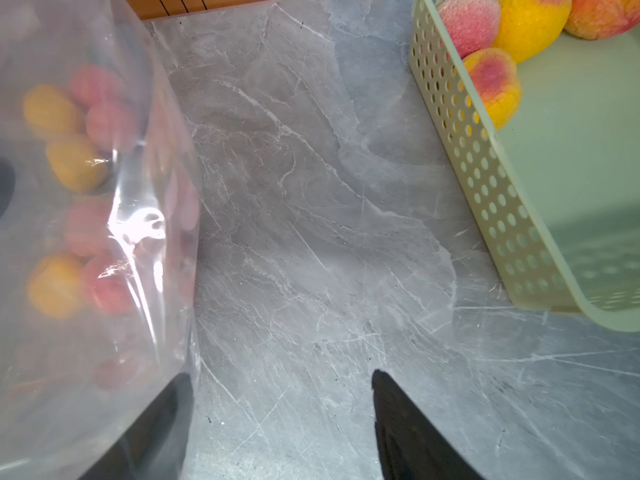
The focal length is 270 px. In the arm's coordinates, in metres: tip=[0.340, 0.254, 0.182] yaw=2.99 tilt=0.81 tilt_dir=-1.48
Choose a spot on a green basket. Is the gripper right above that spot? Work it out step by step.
Green basket: at (568, 194)
Spot straight below the gripper: (327, 351)
Offset right in the image ~ 0.216 m
Offset up in the image ~ 0.124 m
Image right, in the arm's axes = (cos(yaw), sin(yaw)) = (cos(2.99), sin(2.99)) = (-0.989, 0.151)
Image up, in the arm's axes = (-sin(yaw), cos(yaw)) = (-0.151, -0.989)
Move = offset right * image right + offset up * image up = 0.216 * (-0.989, 0.151) + 0.124 * (-0.151, -0.989) = (-0.232, -0.090) m
Target = tip + move = (0.340, 0.254) + (-0.232, -0.090) = (0.108, 0.164) m
Length of the move = sqrt((-0.232)**2 + (-0.090)**2) = 0.249 m
Lined up (within 0.02 m)? 0.249 >= 0.02, so no
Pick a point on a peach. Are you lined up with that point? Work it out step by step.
Peach: at (491, 65)
Spot straight below the gripper: (327, 351)
Offset right in the image ~ 0.150 m
Offset up in the image ~ 0.211 m
Image right, in the arm's axes = (cos(yaw), sin(yaw)) = (cos(2.99), sin(2.99)) = (-0.989, 0.151)
Image up, in the arm's axes = (-sin(yaw), cos(yaw)) = (-0.151, -0.989)
Move = offset right * image right + offset up * image up = 0.150 * (-0.989, 0.151) + 0.211 * (-0.151, -0.989) = (-0.180, -0.186) m
Target = tip + move = (0.340, 0.254) + (-0.180, -0.186) = (0.160, 0.068) m
Length of the move = sqrt((-0.180)**2 + (-0.186)**2) = 0.259 m
Lined up (within 0.02 m)? 0.259 >= 0.02, so no
